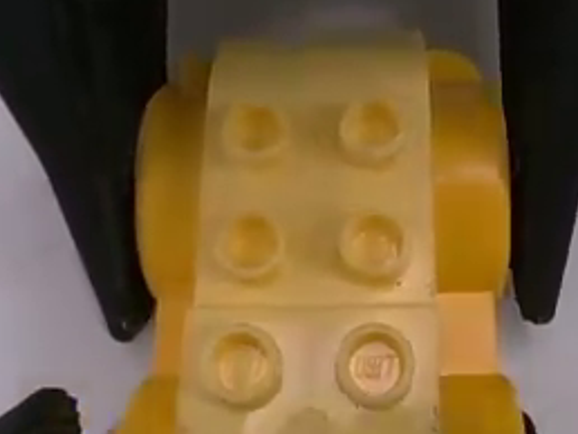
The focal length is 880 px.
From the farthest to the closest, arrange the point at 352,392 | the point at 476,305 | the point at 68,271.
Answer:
1. the point at 68,271
2. the point at 476,305
3. the point at 352,392

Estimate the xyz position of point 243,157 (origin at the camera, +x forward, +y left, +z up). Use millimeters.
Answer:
(118, 6, 8)

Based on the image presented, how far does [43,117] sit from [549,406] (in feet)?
0.301

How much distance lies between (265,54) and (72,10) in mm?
28

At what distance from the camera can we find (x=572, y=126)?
11.5 centimetres

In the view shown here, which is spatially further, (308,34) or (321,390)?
(308,34)

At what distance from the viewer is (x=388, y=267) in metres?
0.111

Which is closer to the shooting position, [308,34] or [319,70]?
[319,70]

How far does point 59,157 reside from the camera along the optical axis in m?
0.125

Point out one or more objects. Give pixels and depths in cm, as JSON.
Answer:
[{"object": "yellow car chassis", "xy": [469, 343], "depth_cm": 12.4}]

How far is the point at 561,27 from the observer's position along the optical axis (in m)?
0.107

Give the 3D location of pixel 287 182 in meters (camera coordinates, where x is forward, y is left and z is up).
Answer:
(0.119, 0.000, 0.005)

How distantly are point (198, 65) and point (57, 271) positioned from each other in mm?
47

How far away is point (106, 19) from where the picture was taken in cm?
12.5

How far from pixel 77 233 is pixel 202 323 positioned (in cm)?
3.2

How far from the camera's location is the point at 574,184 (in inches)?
4.77

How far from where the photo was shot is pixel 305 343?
0.109m

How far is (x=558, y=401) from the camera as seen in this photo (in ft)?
0.477
